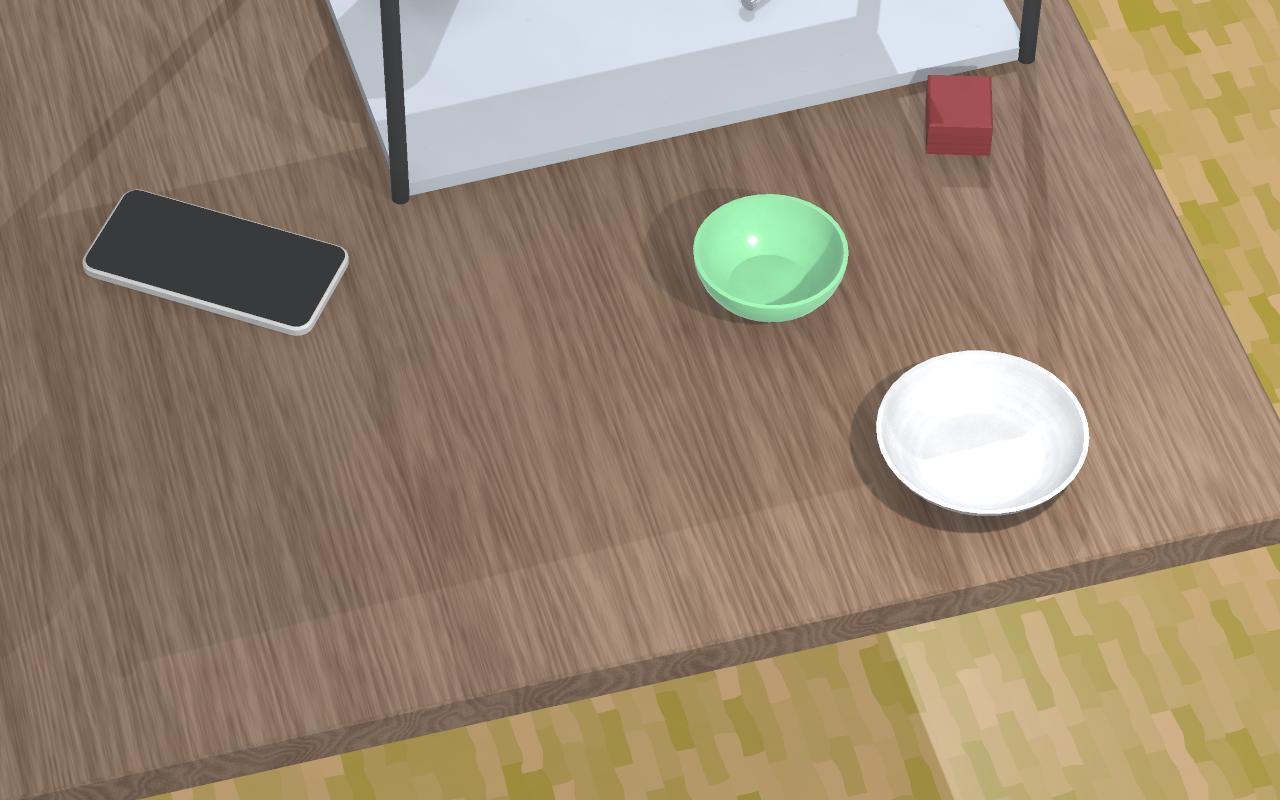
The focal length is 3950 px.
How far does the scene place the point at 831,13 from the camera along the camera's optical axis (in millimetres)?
2668

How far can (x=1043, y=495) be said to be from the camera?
7.845 ft

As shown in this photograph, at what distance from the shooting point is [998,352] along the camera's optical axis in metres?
2.450

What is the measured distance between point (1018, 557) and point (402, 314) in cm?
42.6

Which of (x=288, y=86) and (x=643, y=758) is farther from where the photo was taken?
(x=643, y=758)

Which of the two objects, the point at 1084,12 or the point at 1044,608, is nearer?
the point at 1044,608

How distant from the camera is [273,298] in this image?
250.3 cm

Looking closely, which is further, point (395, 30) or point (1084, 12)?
point (1084, 12)

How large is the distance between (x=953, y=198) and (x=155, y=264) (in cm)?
51.9

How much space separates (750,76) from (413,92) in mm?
224

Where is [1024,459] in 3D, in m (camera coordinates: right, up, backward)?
(0.236, -0.037, -2.427)

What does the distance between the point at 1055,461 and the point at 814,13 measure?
0.413m

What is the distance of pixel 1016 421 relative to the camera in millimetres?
2445

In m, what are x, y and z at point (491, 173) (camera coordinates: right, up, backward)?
(-0.097, 0.148, -2.581)

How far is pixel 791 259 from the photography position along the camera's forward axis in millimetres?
2533

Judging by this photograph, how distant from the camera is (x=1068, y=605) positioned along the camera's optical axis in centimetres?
311.9

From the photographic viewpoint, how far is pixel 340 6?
2669 mm
